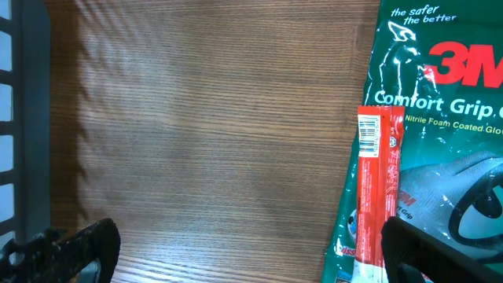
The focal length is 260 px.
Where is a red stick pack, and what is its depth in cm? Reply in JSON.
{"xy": [380, 118], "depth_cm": 19.1}
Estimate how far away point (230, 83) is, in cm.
21.9
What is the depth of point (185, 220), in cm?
23.0
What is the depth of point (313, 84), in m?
0.212
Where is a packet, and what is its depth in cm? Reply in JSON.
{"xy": [435, 67], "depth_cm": 18.1}
